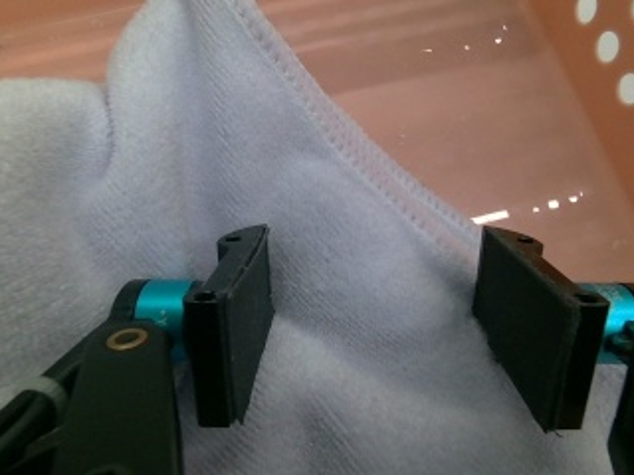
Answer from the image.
Estimate depth: point column 329, row 82.
about 19.4 centimetres

Taking 24 centimetres as the threshold, is the cloth seen at column 349, row 327 beyond it from the camera? Yes or no?
no

From the camera, how far is point column 276, row 135?
about 13.3 centimetres

Let me know whether point column 405, row 331 is farther from the camera than 20 centimetres. Yes or no?
no

